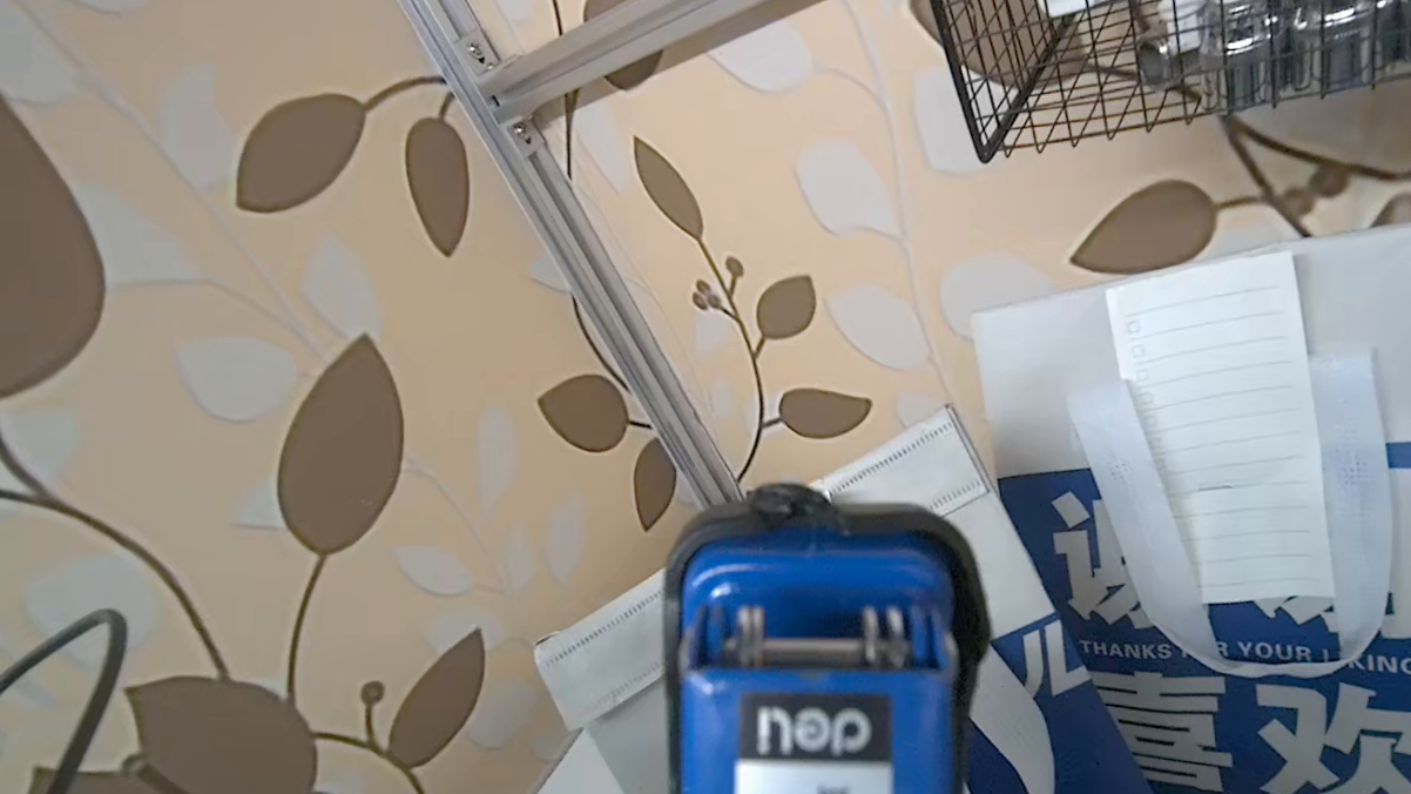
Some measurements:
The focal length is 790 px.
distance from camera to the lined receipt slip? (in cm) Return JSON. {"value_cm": 32.7}
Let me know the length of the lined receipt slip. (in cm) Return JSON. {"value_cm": 13.7}
